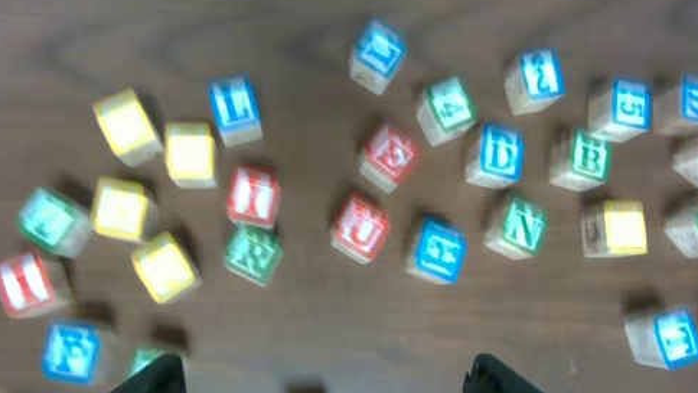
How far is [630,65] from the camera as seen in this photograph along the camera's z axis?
41.8 centimetres

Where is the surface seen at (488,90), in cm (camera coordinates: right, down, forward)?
(11.3, -8.6, 39.4)

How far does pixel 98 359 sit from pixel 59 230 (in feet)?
0.287

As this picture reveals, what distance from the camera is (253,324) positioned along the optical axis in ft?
1.078

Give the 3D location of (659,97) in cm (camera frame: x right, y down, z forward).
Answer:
(25.6, -8.1, 40.4)

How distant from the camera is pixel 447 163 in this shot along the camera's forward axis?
0.375m

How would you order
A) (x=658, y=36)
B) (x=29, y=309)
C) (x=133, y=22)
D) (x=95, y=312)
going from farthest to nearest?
(x=658, y=36) → (x=133, y=22) → (x=95, y=312) → (x=29, y=309)

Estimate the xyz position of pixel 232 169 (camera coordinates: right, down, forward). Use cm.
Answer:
(-8.8, -2.0, 35.0)

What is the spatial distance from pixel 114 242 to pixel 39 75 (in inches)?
5.62

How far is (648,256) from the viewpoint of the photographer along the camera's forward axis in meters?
0.382

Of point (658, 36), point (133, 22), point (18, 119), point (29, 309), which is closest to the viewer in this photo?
point (29, 309)

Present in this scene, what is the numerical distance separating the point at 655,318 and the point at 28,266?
0.434m

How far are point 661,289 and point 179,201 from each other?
379 mm

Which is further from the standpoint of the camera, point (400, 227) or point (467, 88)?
point (467, 88)

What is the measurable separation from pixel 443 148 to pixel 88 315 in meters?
0.291

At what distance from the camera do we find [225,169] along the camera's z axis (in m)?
0.350

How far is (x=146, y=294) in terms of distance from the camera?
1.059 feet

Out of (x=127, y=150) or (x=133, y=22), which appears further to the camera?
(x=133, y=22)

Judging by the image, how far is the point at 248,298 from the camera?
33.2 cm

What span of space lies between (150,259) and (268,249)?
0.255ft

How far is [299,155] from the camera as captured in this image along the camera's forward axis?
1.181ft

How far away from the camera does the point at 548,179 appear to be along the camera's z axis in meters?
0.384
